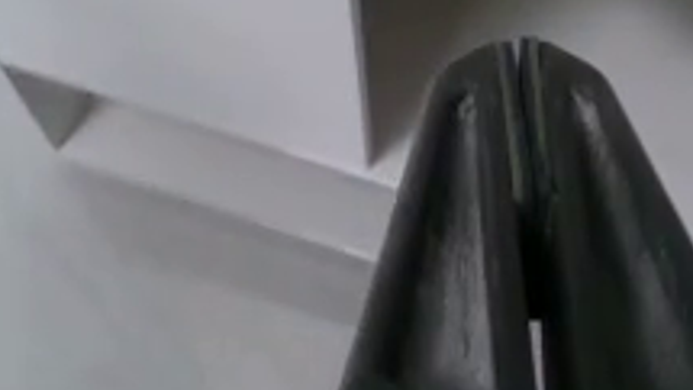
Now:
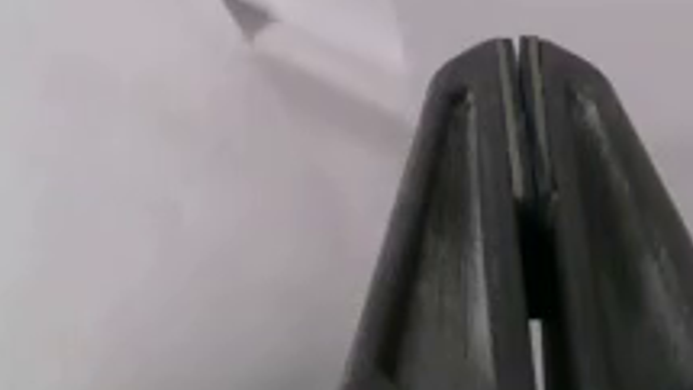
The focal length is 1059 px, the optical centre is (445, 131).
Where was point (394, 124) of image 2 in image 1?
[256, 240]
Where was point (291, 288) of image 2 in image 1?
out of view
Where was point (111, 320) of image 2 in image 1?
out of view
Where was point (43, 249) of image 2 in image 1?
out of view
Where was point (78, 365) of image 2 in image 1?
out of view
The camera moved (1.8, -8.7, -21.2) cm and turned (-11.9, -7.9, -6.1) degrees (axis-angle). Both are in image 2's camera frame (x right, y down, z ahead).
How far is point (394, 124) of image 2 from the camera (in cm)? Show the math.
Match in image 1: (256, 240)
Lens distortion: small
With the camera's turn undone = (256, 240) rotated by (11.9, 7.9, 6.1) degrees = (405, 7)
Shift in y = 7 - 124 = -117 px
Pixels from centre = 7 - 131 = -124 px
Depth = (focal length * move down - pixels from centre * move ahead) / shift = (1059 * (-8.7) - (-124) * (-21.2)) / (-117) = (-9213.3 - 2628.8) / (-117) = -11842.1 / (-117) = 101.2 cm
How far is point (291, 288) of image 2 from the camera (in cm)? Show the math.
Match in image 1: out of view, so can't triangulate
Depth ~ 101.0 cm
